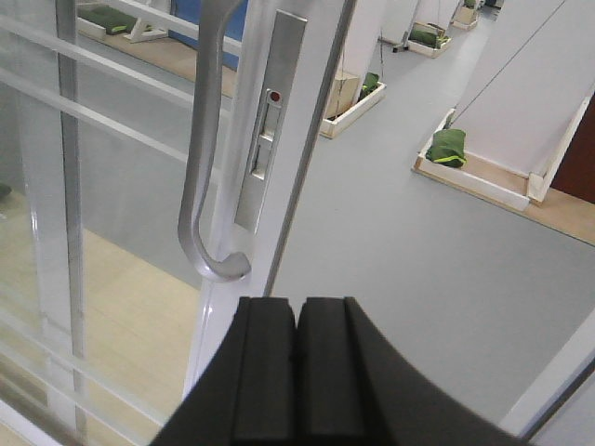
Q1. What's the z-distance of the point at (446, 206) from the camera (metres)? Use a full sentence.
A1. The point at (446, 206) appears at a camera distance of 2.343 metres.

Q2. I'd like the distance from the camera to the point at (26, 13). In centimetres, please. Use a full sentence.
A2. The point at (26, 13) sits 48.1 centimetres from the camera.

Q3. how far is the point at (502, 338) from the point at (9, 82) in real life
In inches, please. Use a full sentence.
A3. The vector from the point at (9, 82) to the point at (502, 338) has a length of 64.3 inches.

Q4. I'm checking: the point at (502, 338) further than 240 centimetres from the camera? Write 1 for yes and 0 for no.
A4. 0

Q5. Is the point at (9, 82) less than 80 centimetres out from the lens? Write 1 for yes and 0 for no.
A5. 1

